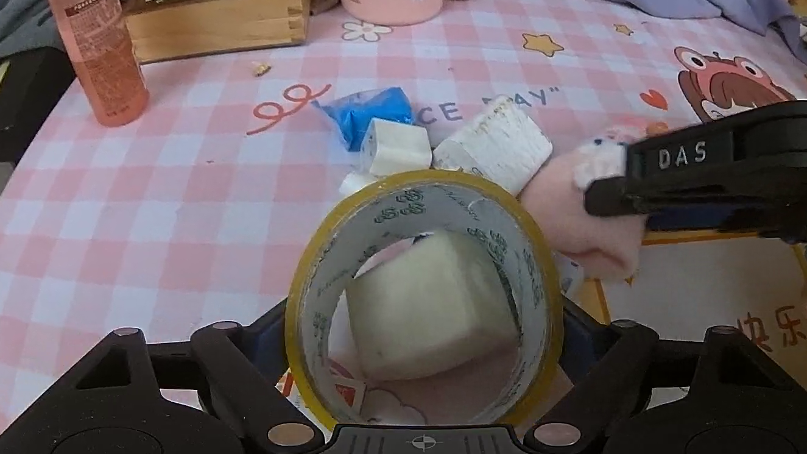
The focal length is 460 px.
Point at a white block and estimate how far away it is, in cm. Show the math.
Pixel: (500, 146)
Edges: (465, 125), (525, 185)
Apparent span = sqrt((525 - 465)^2 + (185 - 125)^2) = 85 px
Physical span ≈ 4.1 cm
Depth = focal length * physical span / apparent span = 460 * 4.1 / 85 = 22.2 cm
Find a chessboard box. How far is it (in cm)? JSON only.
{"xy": [189, 8], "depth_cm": 27.7}
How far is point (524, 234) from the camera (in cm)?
12.7
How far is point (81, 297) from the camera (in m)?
0.178
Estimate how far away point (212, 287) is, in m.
0.194
